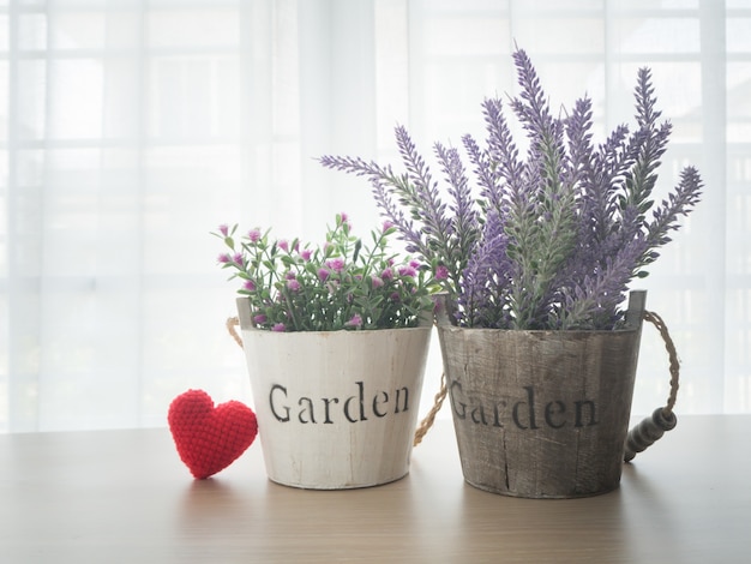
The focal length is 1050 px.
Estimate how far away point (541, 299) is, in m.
0.69
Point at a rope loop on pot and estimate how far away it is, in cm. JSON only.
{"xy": [661, 413], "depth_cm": 76.7}
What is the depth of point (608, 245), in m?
0.69
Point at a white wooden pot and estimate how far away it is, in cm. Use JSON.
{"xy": [336, 401], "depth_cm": 72.3}
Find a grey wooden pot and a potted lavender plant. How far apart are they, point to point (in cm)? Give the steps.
Grey wooden pot: pixel (542, 405), depth ≈ 68.6 cm
Potted lavender plant: pixel (538, 281), depth ≈ 68.5 cm
Gap in the image plane ≈ 8.1 cm
Depth gap = 68.6 - 68.5 = 0.1 cm
Total distance = √(gap in the image plane² + depth gap²) = √(8.1² + 0.1²) = 8.1 cm
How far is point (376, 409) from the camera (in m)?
0.73
